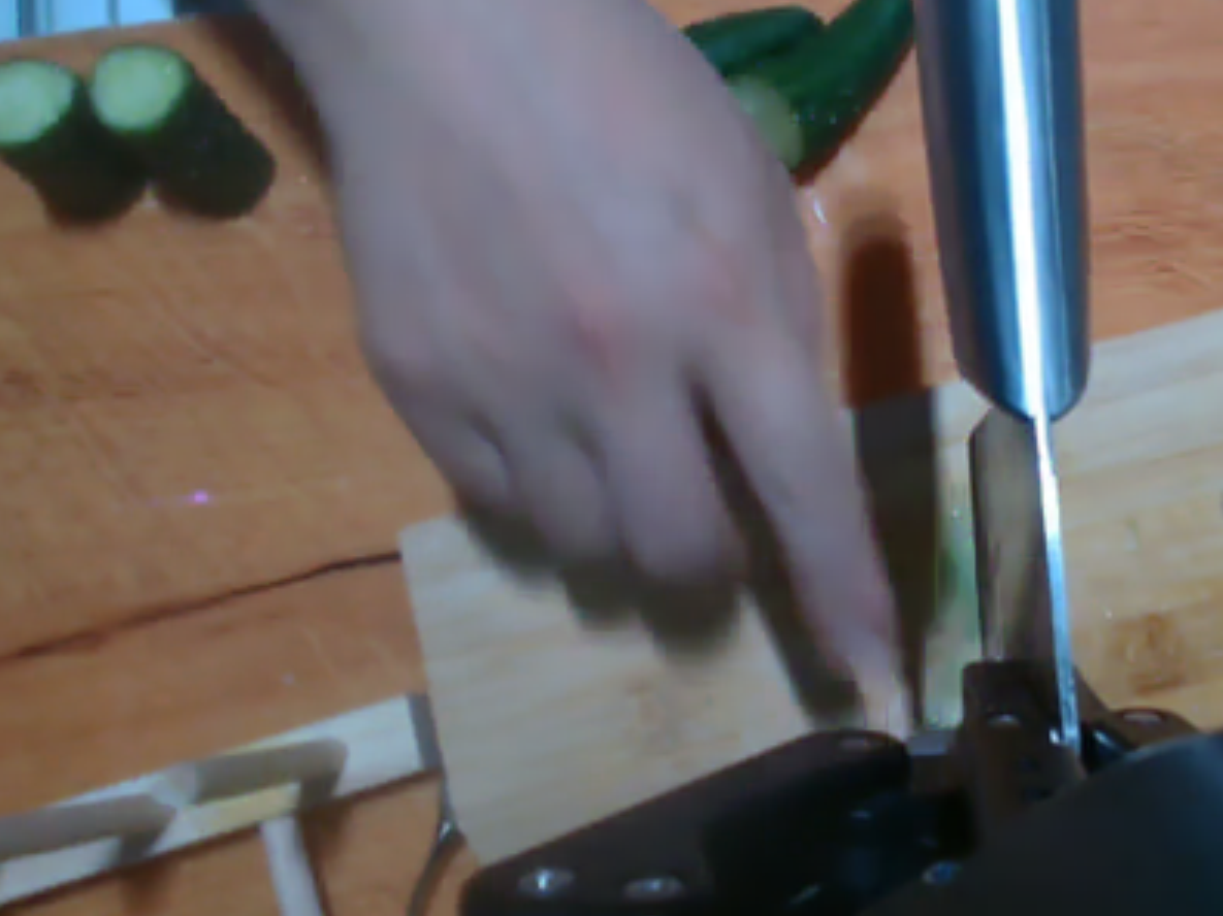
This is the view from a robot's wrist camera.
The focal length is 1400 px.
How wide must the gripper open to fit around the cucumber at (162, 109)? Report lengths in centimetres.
2.6
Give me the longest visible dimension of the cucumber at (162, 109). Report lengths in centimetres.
5.6
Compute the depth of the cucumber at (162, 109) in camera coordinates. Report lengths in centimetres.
35.7
